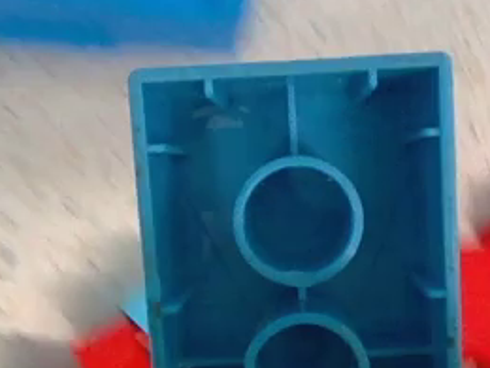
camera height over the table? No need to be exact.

approx. 27 cm

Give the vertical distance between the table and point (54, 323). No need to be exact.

approx. 0 cm

